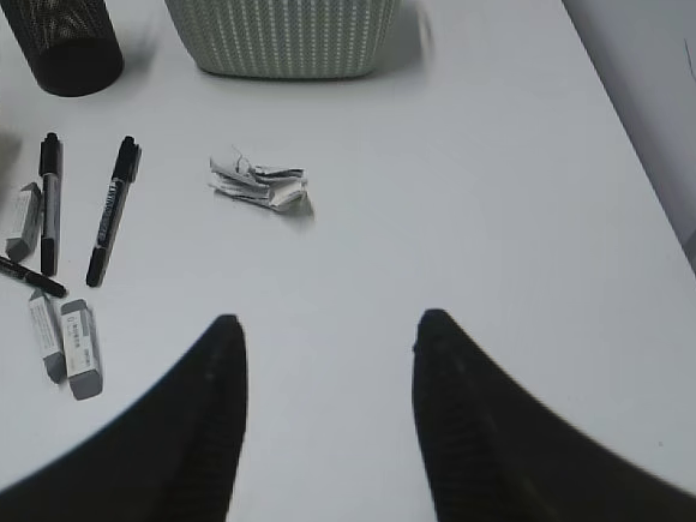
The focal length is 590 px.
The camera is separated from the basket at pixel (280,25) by 44.8 centimetres.
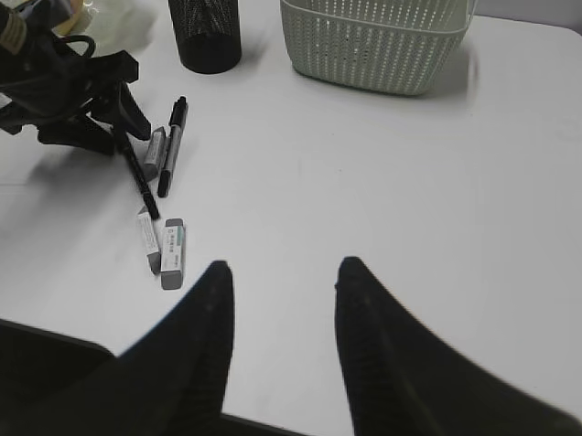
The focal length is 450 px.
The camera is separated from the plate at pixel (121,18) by 54.7 centimetres.
